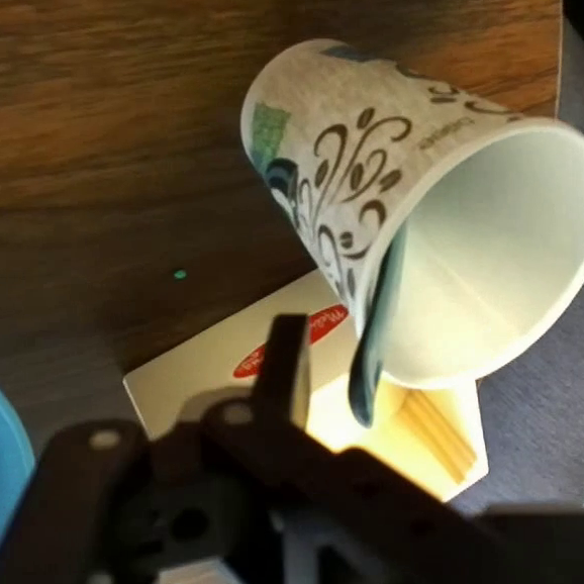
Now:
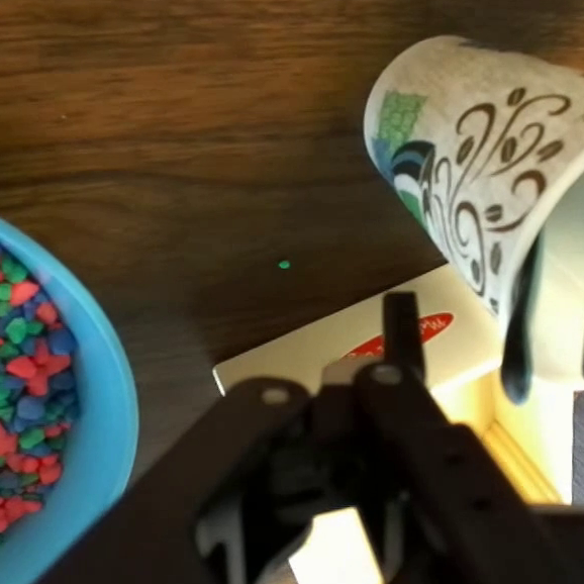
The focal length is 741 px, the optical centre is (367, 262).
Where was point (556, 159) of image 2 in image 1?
[394, 189]
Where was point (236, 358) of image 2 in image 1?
[143, 366]
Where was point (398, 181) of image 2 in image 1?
[274, 193]
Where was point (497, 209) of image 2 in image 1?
[348, 236]
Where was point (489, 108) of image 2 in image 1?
[342, 130]
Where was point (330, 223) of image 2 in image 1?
[222, 230]
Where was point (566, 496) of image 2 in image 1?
[482, 455]
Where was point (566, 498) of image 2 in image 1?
[482, 456]
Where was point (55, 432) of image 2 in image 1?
out of view
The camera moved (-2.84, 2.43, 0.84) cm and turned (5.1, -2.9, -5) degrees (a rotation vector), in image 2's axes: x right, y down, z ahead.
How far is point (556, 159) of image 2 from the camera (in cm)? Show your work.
In image 1: (394, 189)
Lens distortion: small
Corrected for the turn = (394, 189) rotated by (-5.1, 2.9, 5) degrees = (435, 259)
Disparity in x = 435 - 556 = -121 px
Pixels from centre = 435 - 367 = 68 px
Depth = (focal length * move right - pixels from centre * move ahead) / disparity = (741 * (-2.84) - 68 * 0.84) / (-121) = (-2104.44 - 57.12) / (-121) = -2161.56 / (-121) = 17.9 cm
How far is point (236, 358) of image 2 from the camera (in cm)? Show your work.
In image 1: (143, 366)
Lens distortion: small
Corrected for the turn = (143, 366) rotated by (-5.1, 2.9, 5) degrees = (169, 414)
Disparity in x = 169 - 236 = -67 px
Pixels from centre = 169 - 367 = -198 px
Depth = (focal length * move right - pixels from centre * move ahead) / disparity = (741 * (-2.84) - (-198) * 0.84) / (-67) = (-2104.44 - (-166.32)) / (-67) = -1938.12 / (-67) = 28.9 cm
